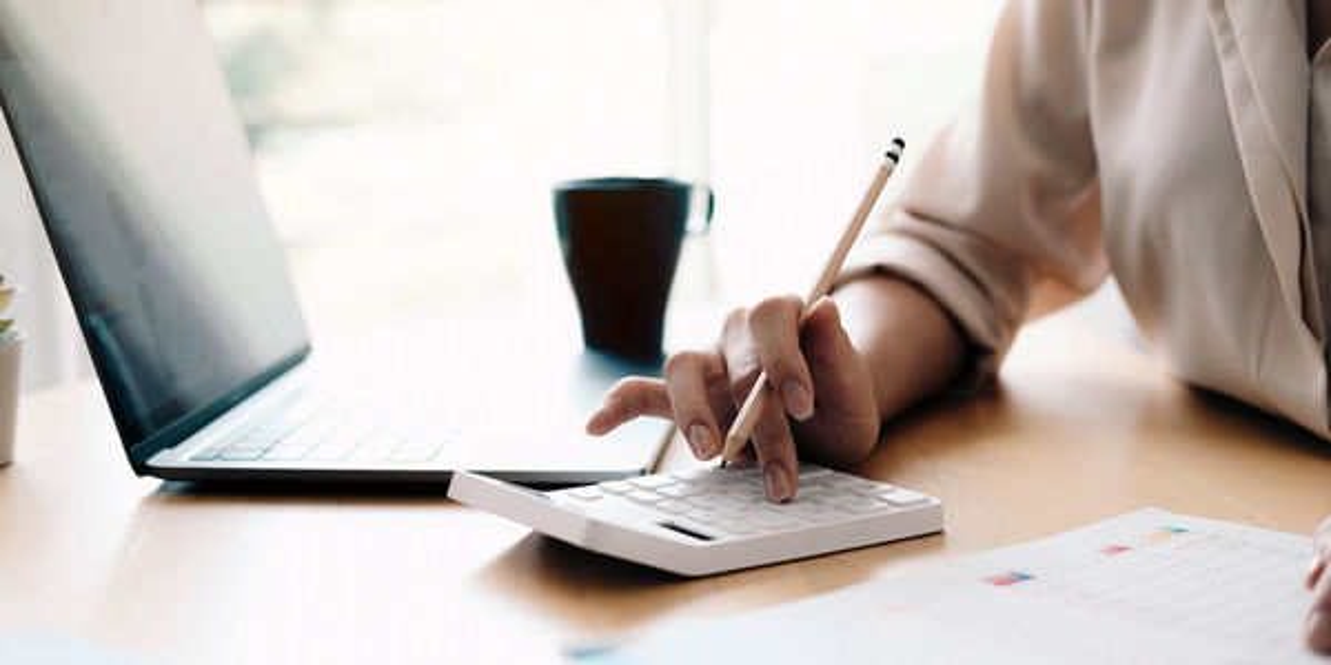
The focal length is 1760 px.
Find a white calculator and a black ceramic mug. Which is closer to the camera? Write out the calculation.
White calculator: at (710, 517), depth ≈ 66.4 cm
Black ceramic mug: at (624, 256), depth ≈ 101.3 cm
Depths: 66.4 < 101.3
Closer: white calculator
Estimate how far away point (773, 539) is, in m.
0.645
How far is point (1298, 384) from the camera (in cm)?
81.8
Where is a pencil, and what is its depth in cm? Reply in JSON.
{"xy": [815, 295], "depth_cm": 73.8}
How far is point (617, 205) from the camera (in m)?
0.993
